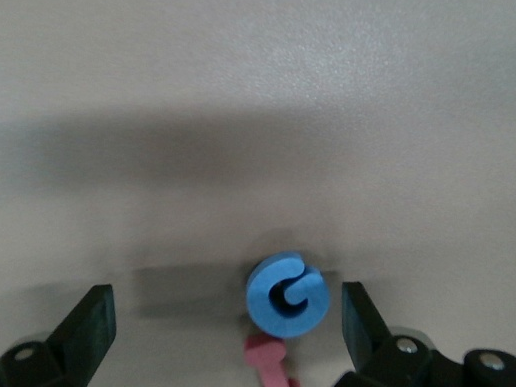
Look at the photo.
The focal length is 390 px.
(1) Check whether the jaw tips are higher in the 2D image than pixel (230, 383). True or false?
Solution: True
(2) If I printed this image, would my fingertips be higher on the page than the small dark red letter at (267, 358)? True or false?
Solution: True
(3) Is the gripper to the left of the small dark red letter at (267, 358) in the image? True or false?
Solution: True
